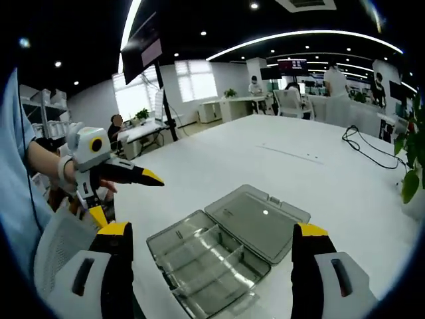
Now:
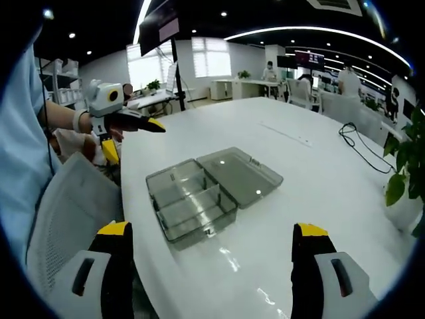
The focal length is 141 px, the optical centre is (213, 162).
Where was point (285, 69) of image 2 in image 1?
[269, 81]
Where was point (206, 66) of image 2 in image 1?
[192, 90]
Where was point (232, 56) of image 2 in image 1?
[215, 76]
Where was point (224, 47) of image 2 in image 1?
[207, 68]
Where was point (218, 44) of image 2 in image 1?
[201, 66]
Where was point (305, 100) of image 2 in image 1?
[295, 108]
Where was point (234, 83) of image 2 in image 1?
[221, 103]
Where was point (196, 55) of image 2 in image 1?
[180, 79]
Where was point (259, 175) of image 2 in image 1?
[282, 216]
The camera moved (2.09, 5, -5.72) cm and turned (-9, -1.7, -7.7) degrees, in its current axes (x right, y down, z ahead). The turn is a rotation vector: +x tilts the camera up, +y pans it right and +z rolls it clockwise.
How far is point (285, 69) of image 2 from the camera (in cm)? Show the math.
Match in image 1: (269, 81)
Lens distortion: too large to triangulate
Depth by eye: about 279.2 cm
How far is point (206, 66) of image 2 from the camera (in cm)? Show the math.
Match in image 1: (192, 90)
Lens distortion: too large to triangulate
Depth by eye: about 428.3 cm
